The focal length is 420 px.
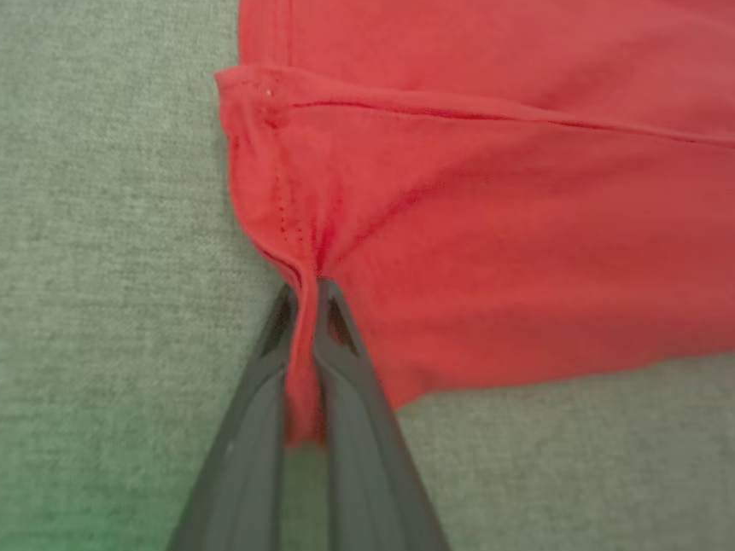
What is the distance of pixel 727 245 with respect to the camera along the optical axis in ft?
0.473

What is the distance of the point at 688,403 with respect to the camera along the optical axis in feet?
0.413

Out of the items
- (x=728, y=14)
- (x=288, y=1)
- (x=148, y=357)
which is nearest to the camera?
(x=148, y=357)

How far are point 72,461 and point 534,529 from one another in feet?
0.327

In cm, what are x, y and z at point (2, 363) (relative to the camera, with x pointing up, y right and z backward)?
(-1.8, -7.3, -7.1)

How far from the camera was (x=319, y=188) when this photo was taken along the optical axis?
0.108m

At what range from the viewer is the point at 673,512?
0.366ft

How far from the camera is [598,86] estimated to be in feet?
0.528

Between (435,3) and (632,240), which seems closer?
(632,240)

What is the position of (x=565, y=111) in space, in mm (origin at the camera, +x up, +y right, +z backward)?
(56, 67, -152)

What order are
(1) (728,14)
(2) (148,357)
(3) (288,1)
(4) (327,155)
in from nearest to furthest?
(2) (148,357)
(4) (327,155)
(3) (288,1)
(1) (728,14)

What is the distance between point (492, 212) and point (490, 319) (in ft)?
0.108

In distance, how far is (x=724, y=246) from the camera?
0.144 metres

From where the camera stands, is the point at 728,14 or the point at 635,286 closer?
the point at 635,286

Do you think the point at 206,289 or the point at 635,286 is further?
the point at 635,286

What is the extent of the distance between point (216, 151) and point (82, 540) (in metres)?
0.091

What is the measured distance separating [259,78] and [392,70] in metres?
0.046

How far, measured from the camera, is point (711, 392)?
130mm

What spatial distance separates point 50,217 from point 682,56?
0.233m

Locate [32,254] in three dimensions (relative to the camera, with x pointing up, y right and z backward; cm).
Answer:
(0.5, -7.3, -8.0)

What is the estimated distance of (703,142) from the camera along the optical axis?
0.162m

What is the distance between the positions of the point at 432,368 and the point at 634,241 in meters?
0.078

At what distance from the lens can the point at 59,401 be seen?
0.072 metres
